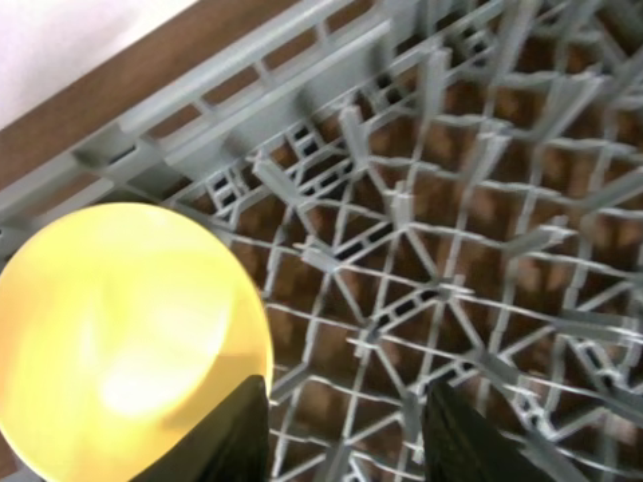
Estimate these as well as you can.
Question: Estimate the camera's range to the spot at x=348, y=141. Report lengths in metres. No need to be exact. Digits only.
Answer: 0.25

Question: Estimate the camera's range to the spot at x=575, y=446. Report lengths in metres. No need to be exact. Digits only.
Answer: 0.25

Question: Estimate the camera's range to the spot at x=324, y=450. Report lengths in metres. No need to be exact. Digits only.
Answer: 0.27

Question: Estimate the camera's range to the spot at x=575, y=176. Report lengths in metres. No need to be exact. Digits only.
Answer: 0.27

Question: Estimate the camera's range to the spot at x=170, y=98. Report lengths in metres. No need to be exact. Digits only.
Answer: 0.23

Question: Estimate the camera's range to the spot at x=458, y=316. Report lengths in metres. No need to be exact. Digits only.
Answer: 0.27

